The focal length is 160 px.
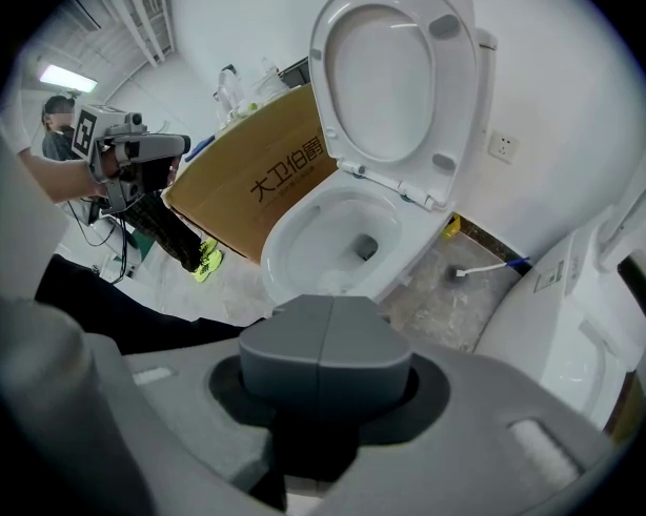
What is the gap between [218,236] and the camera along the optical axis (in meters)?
0.56

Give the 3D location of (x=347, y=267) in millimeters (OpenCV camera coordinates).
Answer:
(86, 33, 548)

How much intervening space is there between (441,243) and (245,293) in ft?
3.66

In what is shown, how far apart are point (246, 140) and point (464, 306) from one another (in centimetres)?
100.7

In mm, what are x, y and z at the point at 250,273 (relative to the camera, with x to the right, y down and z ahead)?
(-466, 104, 977)

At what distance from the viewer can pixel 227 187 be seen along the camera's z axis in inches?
18.75

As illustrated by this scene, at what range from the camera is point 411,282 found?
0.62m

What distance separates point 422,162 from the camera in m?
0.23

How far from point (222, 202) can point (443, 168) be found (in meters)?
0.64

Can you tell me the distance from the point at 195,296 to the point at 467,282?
5.835ft

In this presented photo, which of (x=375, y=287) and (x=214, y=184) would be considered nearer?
(x=375, y=287)

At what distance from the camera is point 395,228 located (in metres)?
0.39

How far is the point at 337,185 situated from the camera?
0.45 meters

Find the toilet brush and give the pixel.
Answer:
(482, 269)

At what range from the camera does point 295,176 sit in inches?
23.45

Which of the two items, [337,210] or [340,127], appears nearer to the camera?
[340,127]

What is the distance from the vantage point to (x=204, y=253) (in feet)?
3.85

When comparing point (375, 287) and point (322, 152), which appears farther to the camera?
point (322, 152)
